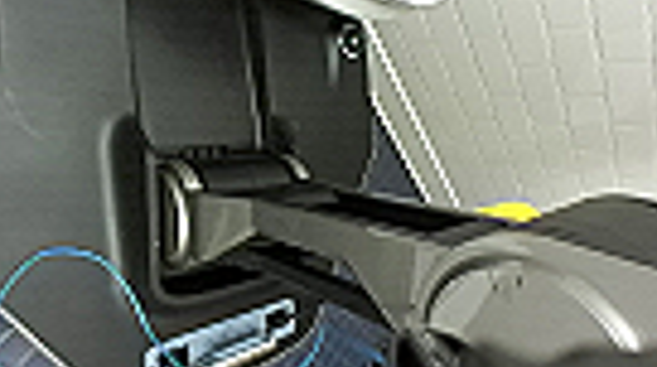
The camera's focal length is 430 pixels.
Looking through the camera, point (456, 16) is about 88.4cm away.
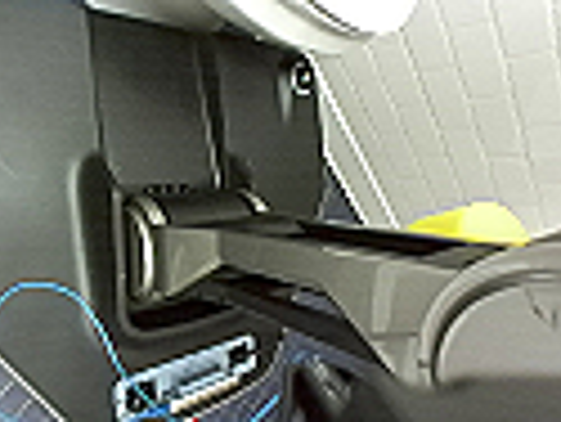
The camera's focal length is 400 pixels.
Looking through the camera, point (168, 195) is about 47.1cm away.
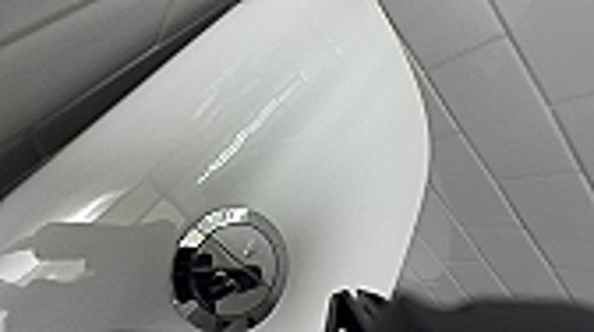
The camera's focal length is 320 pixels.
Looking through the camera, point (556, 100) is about 28.2cm away.
